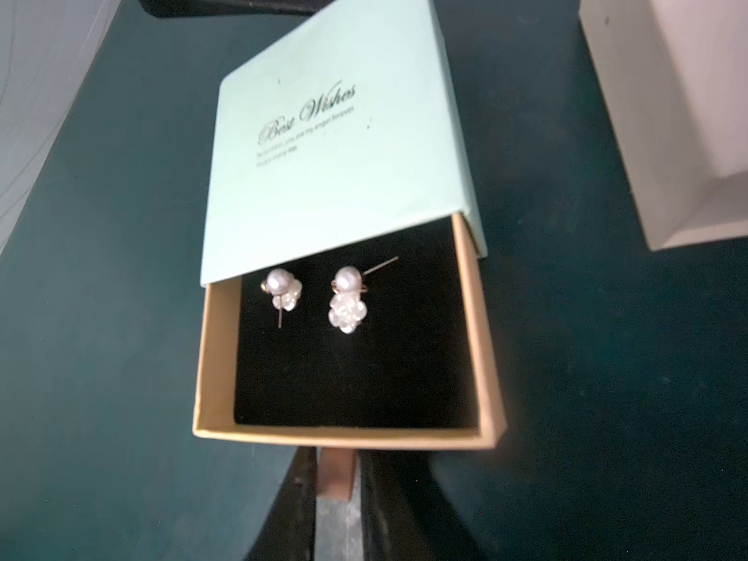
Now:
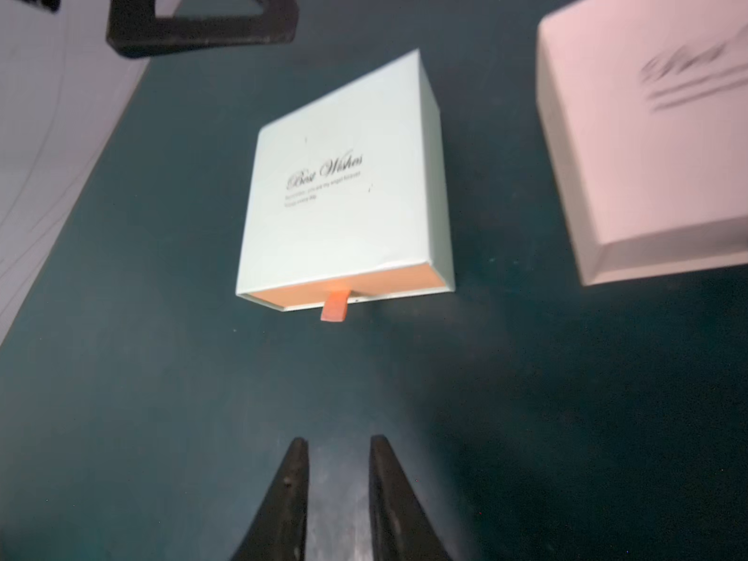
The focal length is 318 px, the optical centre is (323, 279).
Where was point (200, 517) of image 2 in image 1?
[169, 535]
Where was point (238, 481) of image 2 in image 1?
[211, 494]
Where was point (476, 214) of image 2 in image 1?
[500, 164]
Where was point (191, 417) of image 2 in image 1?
[159, 417]
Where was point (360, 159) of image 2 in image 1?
[352, 91]
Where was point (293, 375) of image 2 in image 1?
hidden
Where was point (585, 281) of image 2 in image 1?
[653, 244]
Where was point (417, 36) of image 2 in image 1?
out of view
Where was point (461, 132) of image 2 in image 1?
[479, 63]
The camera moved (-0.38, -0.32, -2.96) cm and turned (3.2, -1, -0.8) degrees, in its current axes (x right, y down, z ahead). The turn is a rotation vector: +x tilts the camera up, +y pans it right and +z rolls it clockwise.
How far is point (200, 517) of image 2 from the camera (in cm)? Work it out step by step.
Match in image 1: (169, 535)
Lens distortion: small, but non-square pixels can throw off triangulation
Depth by eye: about 16.6 cm
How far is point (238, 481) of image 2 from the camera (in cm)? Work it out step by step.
Match in image 1: (211, 494)
Lens distortion: small, but non-square pixels can throw off triangulation
Depth by eye: about 16.1 cm
